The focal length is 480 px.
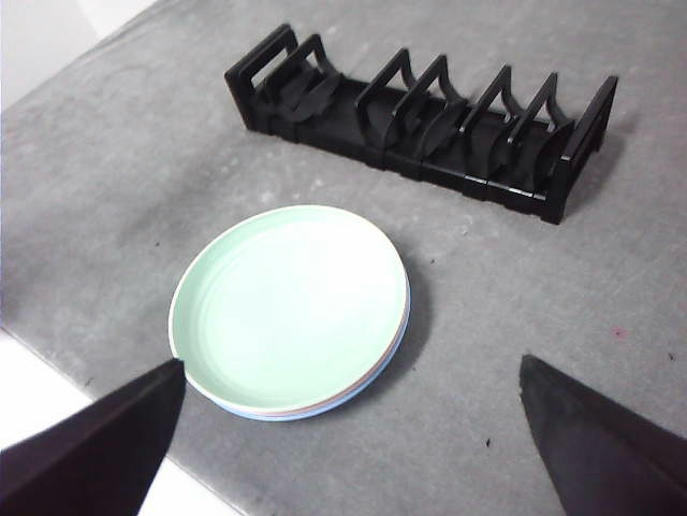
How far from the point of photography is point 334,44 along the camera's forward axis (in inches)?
28.41

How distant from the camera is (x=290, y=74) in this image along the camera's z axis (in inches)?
23.49

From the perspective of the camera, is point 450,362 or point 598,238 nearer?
point 450,362

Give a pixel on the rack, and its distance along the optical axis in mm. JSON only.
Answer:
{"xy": [430, 113], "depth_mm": 540}

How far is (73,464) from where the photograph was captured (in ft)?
0.266

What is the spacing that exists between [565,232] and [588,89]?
21.4 cm

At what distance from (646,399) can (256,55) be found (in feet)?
1.733

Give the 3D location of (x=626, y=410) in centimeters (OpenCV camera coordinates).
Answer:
(5.2, 2.9, 9.3)

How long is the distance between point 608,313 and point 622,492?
13.33 inches

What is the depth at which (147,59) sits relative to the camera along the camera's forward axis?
2.663ft

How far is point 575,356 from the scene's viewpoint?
1.208 ft

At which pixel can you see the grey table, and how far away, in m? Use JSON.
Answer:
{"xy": [538, 290], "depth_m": 0.408}

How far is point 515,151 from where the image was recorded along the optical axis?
1.412ft

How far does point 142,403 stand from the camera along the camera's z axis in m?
0.101

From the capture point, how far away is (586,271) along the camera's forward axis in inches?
16.16

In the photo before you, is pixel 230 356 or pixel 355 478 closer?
pixel 355 478

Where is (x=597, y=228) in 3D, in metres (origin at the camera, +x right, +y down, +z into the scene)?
(0.219, -0.025, 0.434)

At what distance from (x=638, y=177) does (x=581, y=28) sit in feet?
0.899

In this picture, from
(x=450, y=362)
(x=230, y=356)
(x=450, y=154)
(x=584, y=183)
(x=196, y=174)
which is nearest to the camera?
(x=450, y=362)
